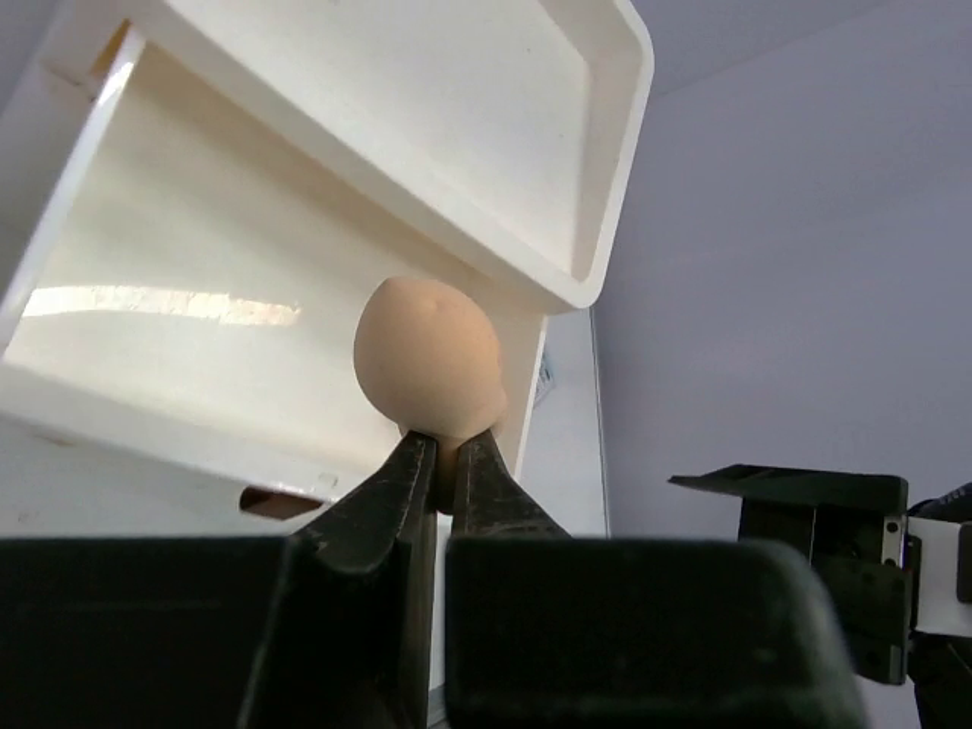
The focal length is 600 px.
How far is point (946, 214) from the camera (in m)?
0.627
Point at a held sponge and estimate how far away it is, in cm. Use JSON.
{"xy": [430, 362], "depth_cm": 13.0}
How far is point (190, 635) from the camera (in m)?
0.031
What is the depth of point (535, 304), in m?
0.341
